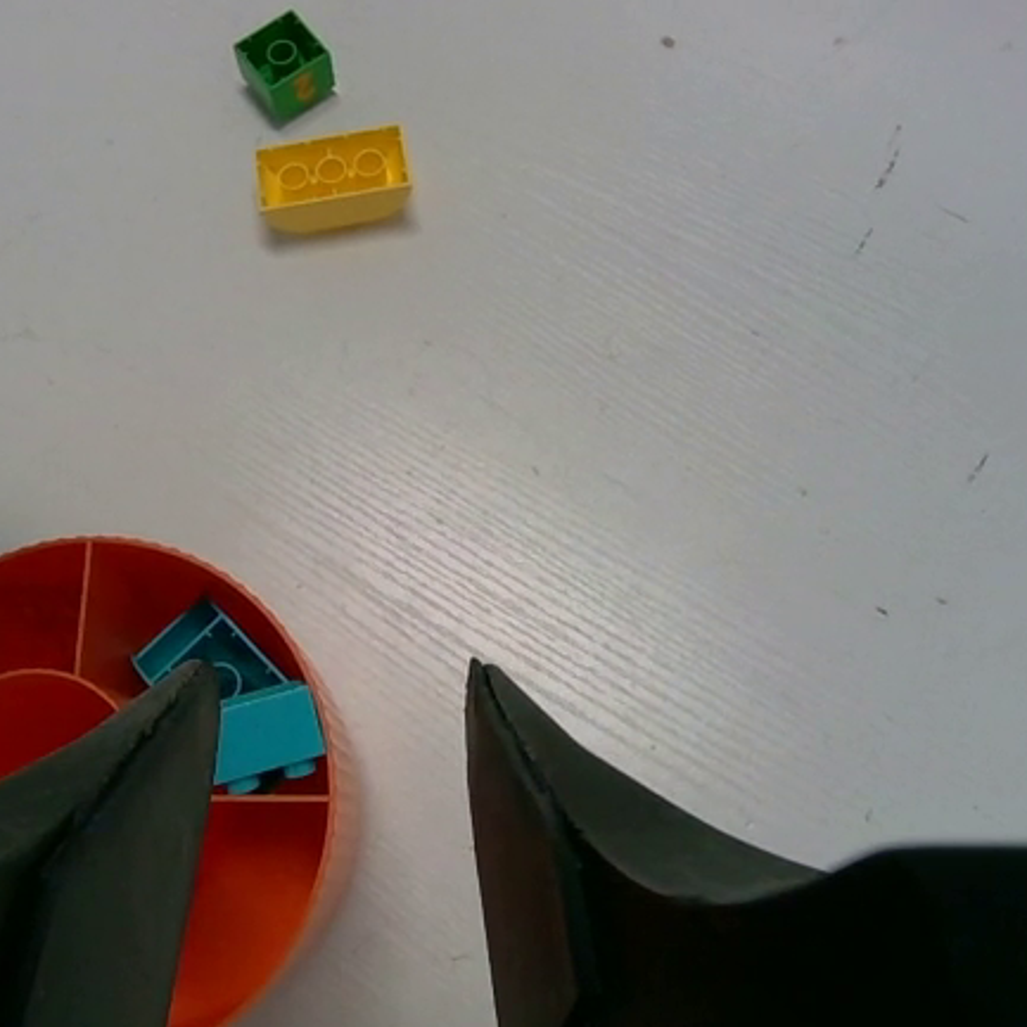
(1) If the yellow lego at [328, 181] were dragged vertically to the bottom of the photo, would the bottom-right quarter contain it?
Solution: no
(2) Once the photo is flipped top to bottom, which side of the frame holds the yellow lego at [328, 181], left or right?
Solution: left
